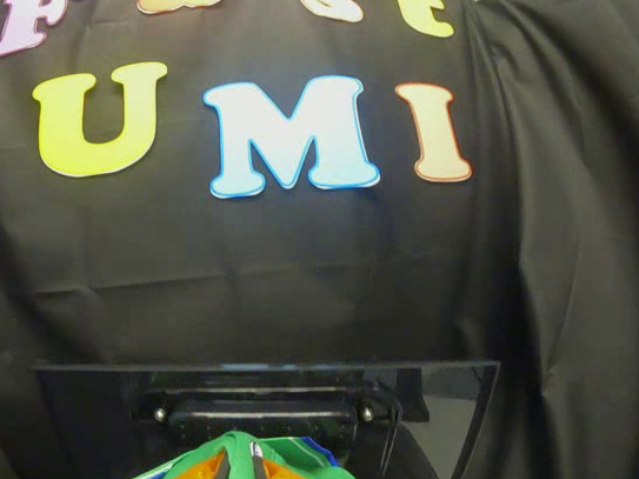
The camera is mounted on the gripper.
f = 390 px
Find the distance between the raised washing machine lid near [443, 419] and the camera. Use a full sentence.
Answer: The raised washing machine lid near [443, 419] is at a depth of 0.260 m.
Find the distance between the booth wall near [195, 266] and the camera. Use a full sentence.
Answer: The booth wall near [195, 266] is at a depth of 0.763 m.
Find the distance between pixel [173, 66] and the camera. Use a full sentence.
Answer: Pixel [173, 66] is at a depth of 0.783 m.
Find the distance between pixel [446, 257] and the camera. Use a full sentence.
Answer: Pixel [446, 257] is at a depth of 0.893 m.
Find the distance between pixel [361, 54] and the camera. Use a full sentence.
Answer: Pixel [361, 54] is at a depth of 0.855 m.
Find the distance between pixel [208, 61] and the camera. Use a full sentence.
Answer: Pixel [208, 61] is at a depth of 0.794 m.
